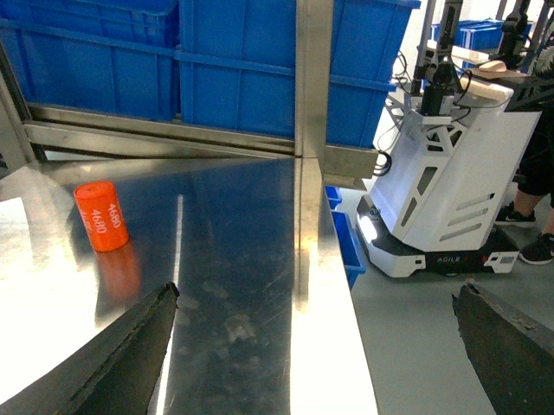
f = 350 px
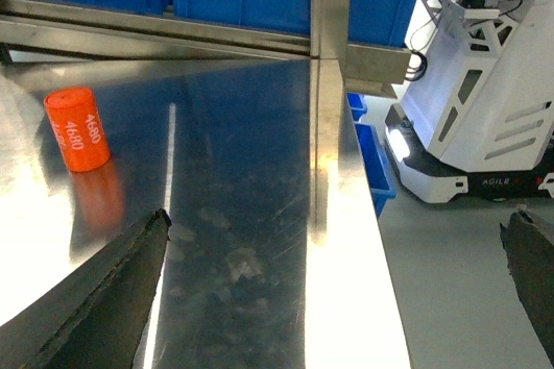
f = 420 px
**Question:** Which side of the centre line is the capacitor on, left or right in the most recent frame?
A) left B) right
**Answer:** A) left

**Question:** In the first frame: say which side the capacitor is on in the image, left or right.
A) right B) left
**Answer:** B) left

